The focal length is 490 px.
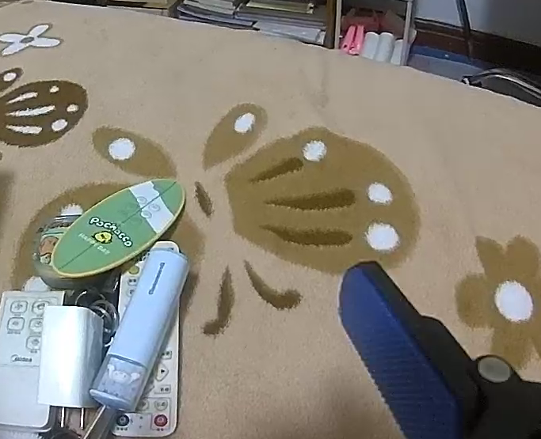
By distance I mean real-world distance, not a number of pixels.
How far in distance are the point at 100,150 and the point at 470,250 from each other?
1.106ft

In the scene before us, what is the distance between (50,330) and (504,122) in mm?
476

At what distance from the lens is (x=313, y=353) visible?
32.0cm

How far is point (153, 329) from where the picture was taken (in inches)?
11.29

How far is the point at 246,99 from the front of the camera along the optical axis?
0.491 m

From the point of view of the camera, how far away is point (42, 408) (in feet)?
0.878

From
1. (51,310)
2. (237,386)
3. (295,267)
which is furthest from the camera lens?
(295,267)

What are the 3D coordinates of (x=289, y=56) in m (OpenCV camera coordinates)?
(0.027, -0.188, 0.556)

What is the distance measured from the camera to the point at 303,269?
36.2cm

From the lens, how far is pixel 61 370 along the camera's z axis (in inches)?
9.91

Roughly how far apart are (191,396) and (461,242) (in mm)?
234

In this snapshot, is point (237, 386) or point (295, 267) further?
point (295, 267)

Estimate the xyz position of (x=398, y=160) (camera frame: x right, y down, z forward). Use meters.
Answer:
(0.118, -0.049, 0.435)

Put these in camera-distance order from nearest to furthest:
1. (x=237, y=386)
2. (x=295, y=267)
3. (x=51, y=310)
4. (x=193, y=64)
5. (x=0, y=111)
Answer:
(x=51, y=310)
(x=237, y=386)
(x=295, y=267)
(x=0, y=111)
(x=193, y=64)

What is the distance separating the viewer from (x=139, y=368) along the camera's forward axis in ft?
0.898

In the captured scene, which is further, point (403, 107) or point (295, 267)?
point (403, 107)

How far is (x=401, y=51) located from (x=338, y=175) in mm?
875

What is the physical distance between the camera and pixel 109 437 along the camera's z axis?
273 millimetres

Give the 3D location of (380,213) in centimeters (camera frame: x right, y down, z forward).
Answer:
(9.1, -0.3, 39.6)

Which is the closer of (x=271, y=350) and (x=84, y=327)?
(x=84, y=327)

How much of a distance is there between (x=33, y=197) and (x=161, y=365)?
20.0cm

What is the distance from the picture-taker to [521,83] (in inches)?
48.94

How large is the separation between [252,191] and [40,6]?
520 millimetres
